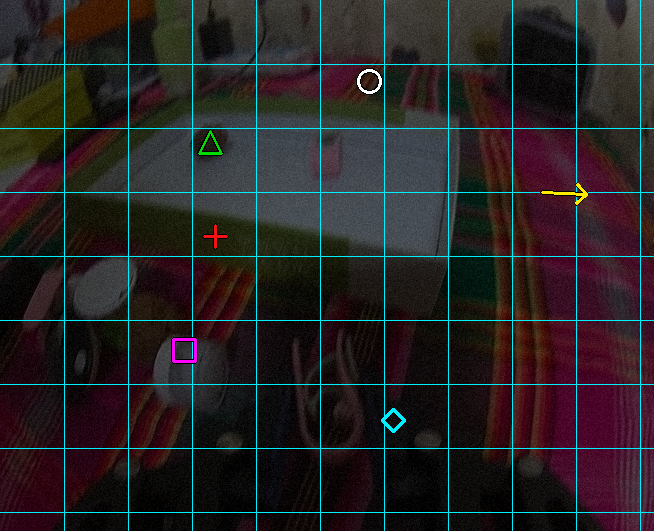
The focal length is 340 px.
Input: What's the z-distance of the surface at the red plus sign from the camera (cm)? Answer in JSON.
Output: {"estimate_cm": 15.2}
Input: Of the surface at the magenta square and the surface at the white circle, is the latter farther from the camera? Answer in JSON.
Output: {"estimate": true}
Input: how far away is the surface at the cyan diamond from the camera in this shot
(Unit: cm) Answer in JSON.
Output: {"estimate_cm": 8.6}
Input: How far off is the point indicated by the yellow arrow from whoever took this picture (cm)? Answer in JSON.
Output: {"estimate_cm": 21.6}
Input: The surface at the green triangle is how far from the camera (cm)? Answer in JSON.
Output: {"estimate_cm": 23.8}
